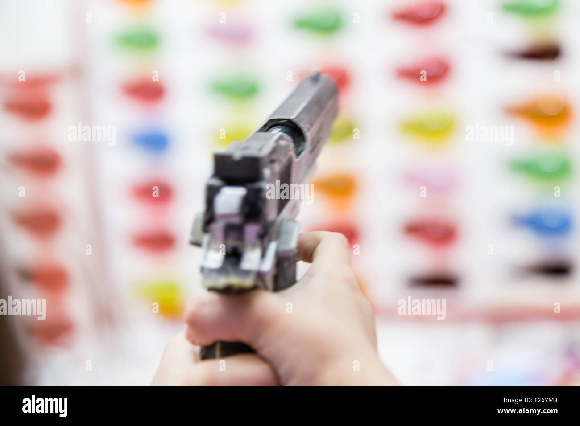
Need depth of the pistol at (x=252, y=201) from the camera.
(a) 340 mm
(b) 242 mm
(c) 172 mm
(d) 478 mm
a
